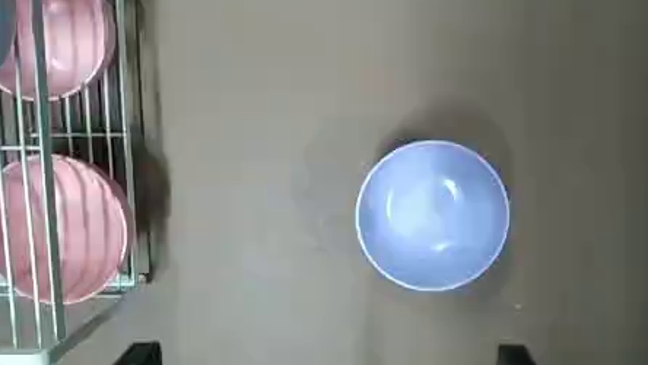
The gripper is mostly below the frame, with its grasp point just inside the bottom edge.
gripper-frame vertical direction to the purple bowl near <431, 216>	Down
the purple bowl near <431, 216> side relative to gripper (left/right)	Right
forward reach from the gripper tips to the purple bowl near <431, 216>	382 mm
